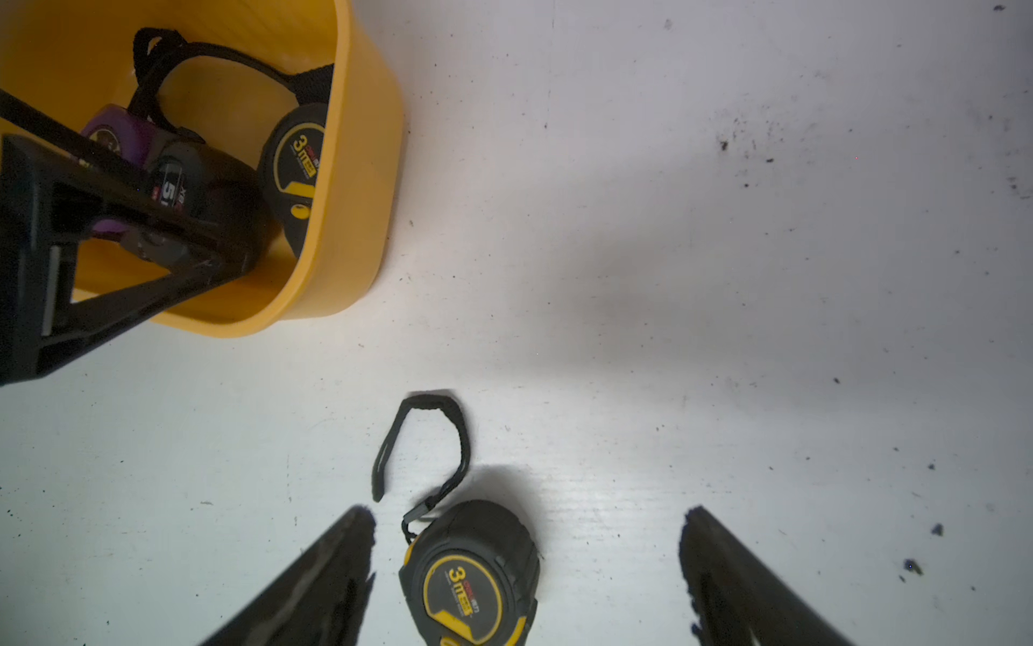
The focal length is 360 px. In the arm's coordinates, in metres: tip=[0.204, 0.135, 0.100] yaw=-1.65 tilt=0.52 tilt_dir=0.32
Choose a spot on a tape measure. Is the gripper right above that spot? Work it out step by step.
Tape measure: pixel (468, 575)
Where the gripper would land: (561, 429)
Gap right in the image ≈ -0.036 m
Gap up in the image ≈ -0.052 m
Image right, in the arm's axes = (cos(yaw), sin(yaw)) = (cos(-1.65), sin(-1.65)) = (-0.079, -0.997)
Image up, in the arm's axes = (-sin(yaw), cos(yaw)) = (0.997, -0.079)
Move = gap right * image right + gap up * image up = -0.036 * (-0.079, -0.997) + (-0.052) * (0.997, -0.079) = (-0.049, 0.040) m
Goal = tip + move = (0.204, 0.135) + (-0.049, 0.040) = (0.155, 0.175) m
Length of the move = sqrt((-0.049)^2 + 0.040^2) = 0.063 m
Lined up (within 0.02 m)? 0.063 >= 0.02, so no
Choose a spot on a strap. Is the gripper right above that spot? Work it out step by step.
Strap: pixel (156, 59)
Where the gripper would land: (561, 429)
Gap right in the image ≈ -0.271 m
Gap up in the image ≈ 0.212 m
Image right, in the arm's axes = (cos(yaw), sin(yaw)) = (cos(-1.65), sin(-1.65)) = (-0.079, -0.997)
Image up, in the arm's axes = (-sin(yaw), cos(yaw)) = (0.997, -0.079)
Move = gap right * image right + gap up * image up = -0.271 * (-0.079, -0.997) + 0.212 * (0.997, -0.079) = (0.233, 0.253) m
Goal = tip + move = (0.204, 0.135) + (0.233, 0.253) = (0.437, 0.388) m
Length of the move = sqrt(0.233^2 + 0.253^2) = 0.344 m
Lined up (within 0.02 m)? 0.344 >= 0.02, so no
